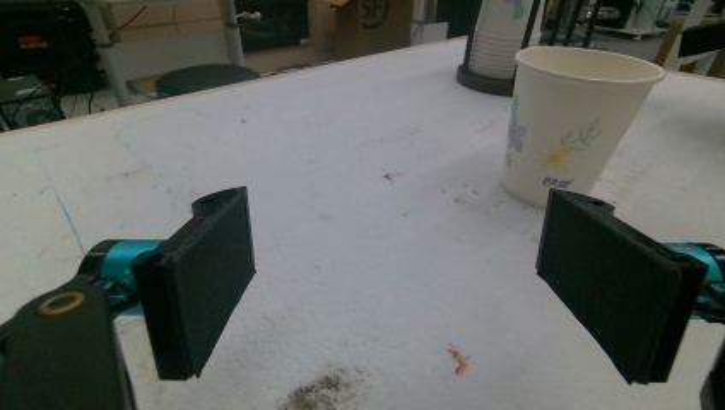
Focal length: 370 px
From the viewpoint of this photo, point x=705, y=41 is 0.340 metres away.
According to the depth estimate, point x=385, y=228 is 0.208 metres from the camera.
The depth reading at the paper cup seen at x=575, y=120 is 0.188 metres.
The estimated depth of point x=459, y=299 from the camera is 0.167 metres.
